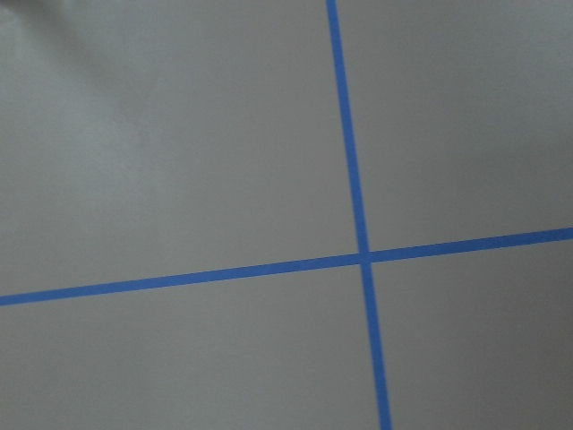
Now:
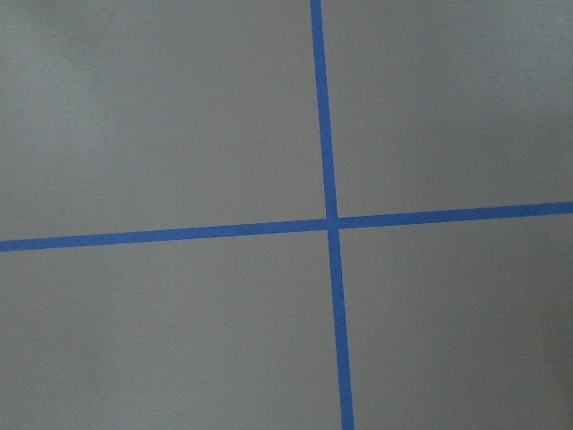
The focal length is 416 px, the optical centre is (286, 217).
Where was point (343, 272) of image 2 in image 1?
[378, 304]
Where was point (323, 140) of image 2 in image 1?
[351, 179]
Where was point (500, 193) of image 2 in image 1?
[528, 220]
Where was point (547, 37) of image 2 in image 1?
[561, 67]
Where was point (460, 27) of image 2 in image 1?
[474, 65]
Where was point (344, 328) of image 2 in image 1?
[382, 359]
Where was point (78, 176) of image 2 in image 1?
[128, 226]
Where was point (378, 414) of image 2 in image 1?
out of view
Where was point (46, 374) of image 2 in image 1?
[104, 411]
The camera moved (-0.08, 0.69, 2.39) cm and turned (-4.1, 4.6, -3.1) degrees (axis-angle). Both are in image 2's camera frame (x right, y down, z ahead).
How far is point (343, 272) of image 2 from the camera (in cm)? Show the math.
Same point in image 1: (378, 304)
Lens distortion: small
Without the rotation = (378, 304) rotated by (4.1, -4.6, 3.1) degrees = (339, 276)
Shift in x = 339 - 343 = -4 px, too small to triangulate
Depth: about 35.7 cm
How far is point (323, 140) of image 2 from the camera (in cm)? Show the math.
Same point in image 1: (351, 179)
Lens distortion: small
Without the rotation = (351, 179) rotated by (4.1, -4.6, 3.1) degrees = (320, 152)
Shift in y = 152 - 140 = 12 px
Pixels from centre = 152 - 217 = -65 px
Depth = (focal length * move down - pixels from centre * move ahead) / shift = (416 * 0.69 - (-65) * 2.39) / 12 = (287.04 - (-155.35)) / 12 = 442.39 / 12 = 36.9 cm
